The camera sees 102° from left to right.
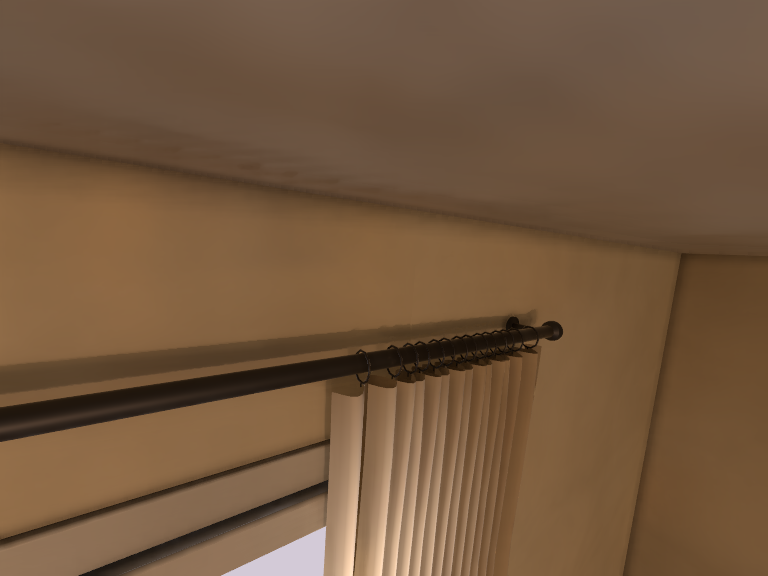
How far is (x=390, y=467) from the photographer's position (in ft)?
1.339

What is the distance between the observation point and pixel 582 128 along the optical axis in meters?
0.152

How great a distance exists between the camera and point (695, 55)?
9.5cm

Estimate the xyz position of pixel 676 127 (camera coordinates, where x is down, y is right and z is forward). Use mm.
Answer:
(-75, 136, 144)

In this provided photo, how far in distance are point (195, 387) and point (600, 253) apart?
99.3 centimetres

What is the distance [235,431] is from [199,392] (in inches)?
5.11

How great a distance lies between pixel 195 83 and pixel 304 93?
46 mm

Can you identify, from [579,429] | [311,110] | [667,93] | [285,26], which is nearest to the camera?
[285,26]

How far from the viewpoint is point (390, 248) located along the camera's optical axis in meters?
0.474

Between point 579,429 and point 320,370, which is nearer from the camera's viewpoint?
point 320,370

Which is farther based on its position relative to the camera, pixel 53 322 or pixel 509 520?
pixel 509 520

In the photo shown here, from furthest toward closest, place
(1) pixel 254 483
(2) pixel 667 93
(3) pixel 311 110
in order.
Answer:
(1) pixel 254 483
(3) pixel 311 110
(2) pixel 667 93

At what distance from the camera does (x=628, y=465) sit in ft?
4.180

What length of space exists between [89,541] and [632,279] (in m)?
1.354

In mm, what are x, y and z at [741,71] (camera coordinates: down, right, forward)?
(-71, 117, 101)

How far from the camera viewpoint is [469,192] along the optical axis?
12.77 inches

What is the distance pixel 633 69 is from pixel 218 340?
39.9cm

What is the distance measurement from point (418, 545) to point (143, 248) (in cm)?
54.2

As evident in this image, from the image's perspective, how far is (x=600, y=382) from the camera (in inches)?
39.14

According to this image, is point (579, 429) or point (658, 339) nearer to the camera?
point (579, 429)

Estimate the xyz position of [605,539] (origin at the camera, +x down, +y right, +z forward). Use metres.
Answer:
(1.010, 0.890, 1.242)

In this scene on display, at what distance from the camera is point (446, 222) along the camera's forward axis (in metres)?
0.531

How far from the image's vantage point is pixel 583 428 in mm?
970
